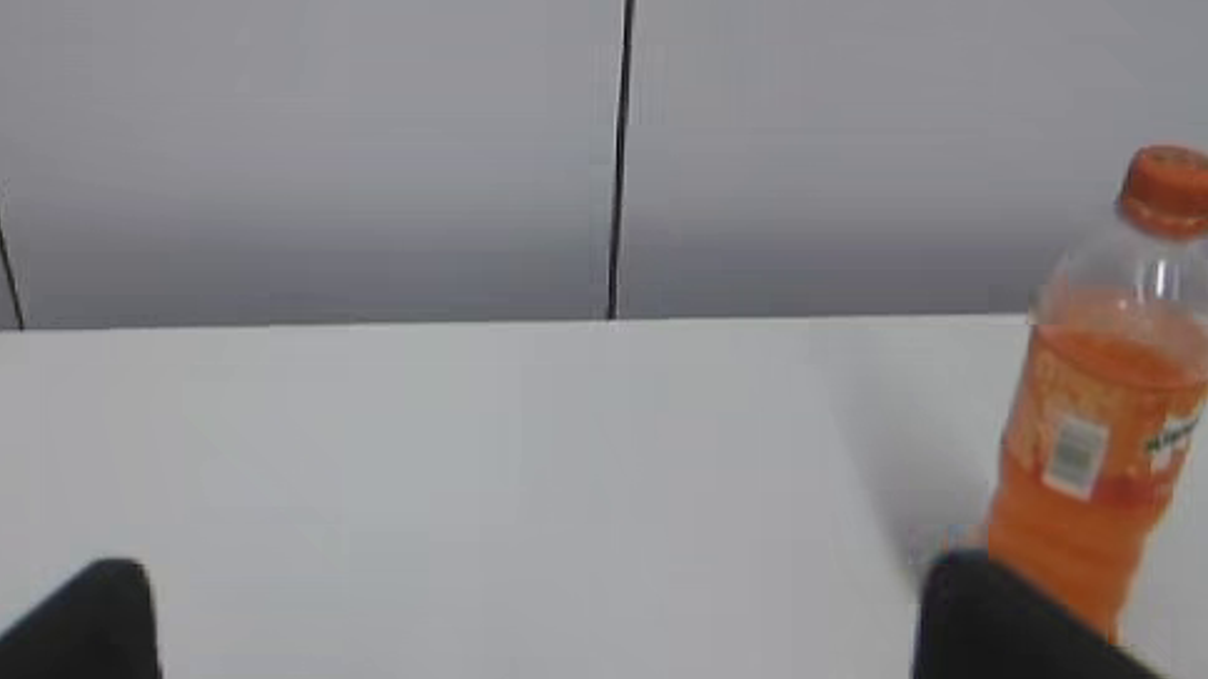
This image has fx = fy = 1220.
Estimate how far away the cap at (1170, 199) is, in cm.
42.5
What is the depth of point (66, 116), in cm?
74.2
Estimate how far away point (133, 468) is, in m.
0.621
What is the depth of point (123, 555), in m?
0.568
